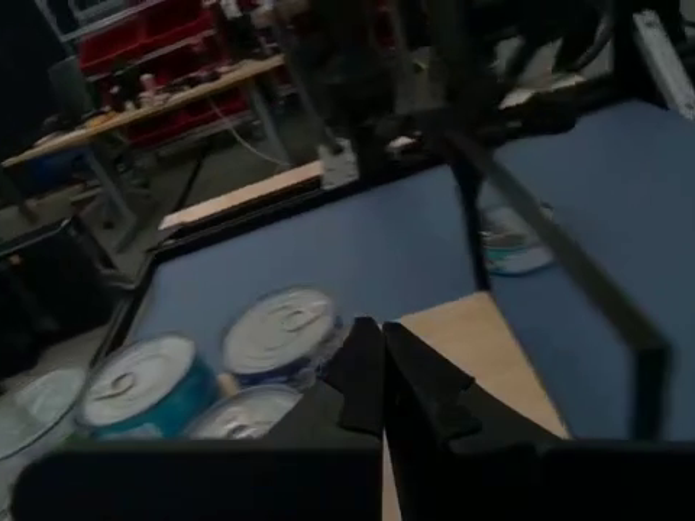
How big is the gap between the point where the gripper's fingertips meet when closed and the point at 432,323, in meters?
0.262

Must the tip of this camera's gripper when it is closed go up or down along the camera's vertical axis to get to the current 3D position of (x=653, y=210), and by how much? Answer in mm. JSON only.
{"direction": "up", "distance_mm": 68}

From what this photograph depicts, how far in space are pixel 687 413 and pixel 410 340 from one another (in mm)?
293

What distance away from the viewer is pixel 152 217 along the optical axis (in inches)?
130.46

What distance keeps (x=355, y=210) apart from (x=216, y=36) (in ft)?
9.309

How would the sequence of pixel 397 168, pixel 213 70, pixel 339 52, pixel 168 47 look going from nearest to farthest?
pixel 339 52
pixel 397 168
pixel 213 70
pixel 168 47

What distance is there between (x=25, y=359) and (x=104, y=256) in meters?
0.613

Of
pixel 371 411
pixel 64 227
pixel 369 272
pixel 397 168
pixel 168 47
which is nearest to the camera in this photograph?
pixel 371 411

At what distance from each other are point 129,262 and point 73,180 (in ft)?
3.989

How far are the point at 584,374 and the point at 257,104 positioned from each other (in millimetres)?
3036

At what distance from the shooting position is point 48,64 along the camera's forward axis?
356.6 cm

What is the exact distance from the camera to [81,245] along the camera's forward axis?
2218 millimetres

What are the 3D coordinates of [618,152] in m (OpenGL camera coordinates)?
(0.317, 0.126, -0.546)

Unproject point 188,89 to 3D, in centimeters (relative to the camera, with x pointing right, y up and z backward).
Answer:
(-92.0, 99.4, -271.2)

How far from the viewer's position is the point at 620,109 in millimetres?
630

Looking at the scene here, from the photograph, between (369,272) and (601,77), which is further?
(601,77)

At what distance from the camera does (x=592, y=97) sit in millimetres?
648

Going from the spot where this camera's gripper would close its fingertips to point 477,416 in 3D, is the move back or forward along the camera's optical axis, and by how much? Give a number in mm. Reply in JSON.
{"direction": "back", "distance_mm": 46}

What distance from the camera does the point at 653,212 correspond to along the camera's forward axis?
1.459 feet

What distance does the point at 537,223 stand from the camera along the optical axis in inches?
7.42

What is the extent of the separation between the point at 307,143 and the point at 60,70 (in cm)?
190.8

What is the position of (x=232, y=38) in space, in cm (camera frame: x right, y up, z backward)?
(-71.6, 138.0, -290.7)

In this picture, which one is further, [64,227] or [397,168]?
[64,227]

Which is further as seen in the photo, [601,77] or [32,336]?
[32,336]

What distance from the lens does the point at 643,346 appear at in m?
0.131

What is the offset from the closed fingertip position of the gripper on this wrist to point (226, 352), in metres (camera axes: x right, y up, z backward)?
(-0.091, -0.042, -0.204)

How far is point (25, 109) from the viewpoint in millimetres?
3549
